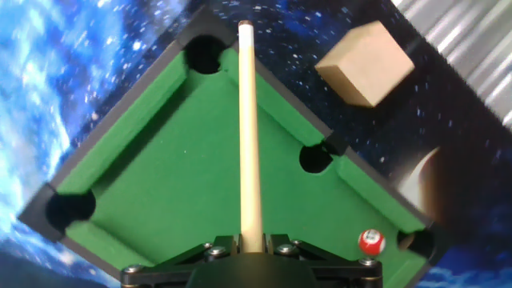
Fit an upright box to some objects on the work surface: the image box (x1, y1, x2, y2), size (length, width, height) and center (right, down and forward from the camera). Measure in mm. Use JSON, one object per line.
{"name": "wooden block", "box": [315, 22, 414, 107], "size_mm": [64, 64, 60], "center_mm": [106, -79, 373]}

